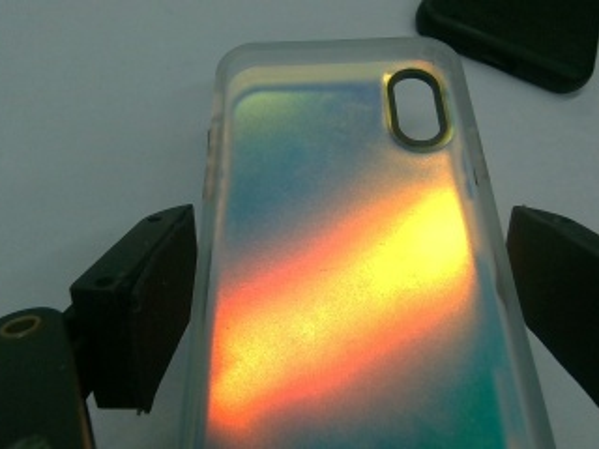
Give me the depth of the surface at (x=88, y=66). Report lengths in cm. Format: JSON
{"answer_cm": 15.6}
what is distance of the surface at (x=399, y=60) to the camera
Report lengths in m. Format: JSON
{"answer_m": 0.106}
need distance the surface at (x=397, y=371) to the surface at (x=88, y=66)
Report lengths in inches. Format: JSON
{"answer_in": 6.1}
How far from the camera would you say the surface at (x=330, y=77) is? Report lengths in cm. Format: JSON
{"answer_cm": 10.4}
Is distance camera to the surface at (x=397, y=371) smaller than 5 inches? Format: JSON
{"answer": true}
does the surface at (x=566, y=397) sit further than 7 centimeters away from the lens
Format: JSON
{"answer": true}
